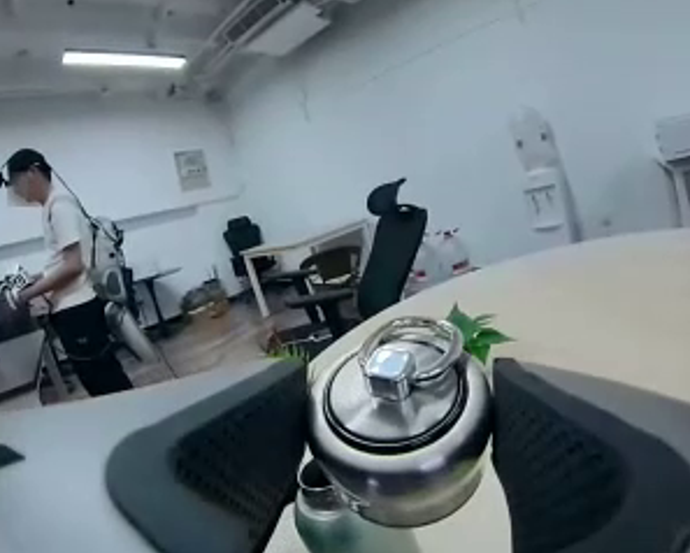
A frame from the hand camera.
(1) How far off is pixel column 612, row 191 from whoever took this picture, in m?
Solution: 2.014 metres
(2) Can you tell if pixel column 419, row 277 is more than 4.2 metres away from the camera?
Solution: No
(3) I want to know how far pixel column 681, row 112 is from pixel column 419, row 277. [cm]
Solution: 234.9 centimetres
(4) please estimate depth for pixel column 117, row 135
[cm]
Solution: 376.7 centimetres
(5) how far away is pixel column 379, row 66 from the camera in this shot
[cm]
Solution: 288.9 centimetres
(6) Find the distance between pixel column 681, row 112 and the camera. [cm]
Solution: 149.3 centimetres
